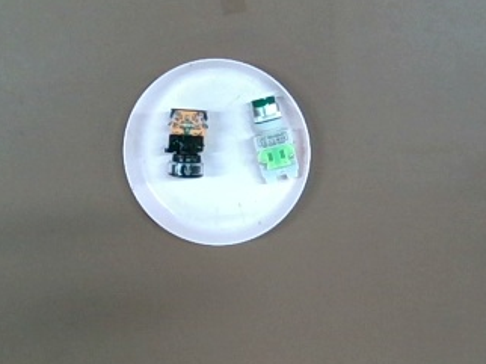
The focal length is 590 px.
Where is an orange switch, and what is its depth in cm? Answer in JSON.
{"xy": [186, 142], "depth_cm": 57.1}
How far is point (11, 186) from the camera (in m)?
0.603
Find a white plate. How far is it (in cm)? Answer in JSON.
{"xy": [221, 227], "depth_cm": 60.4}
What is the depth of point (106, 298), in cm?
62.0
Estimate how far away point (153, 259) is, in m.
0.613
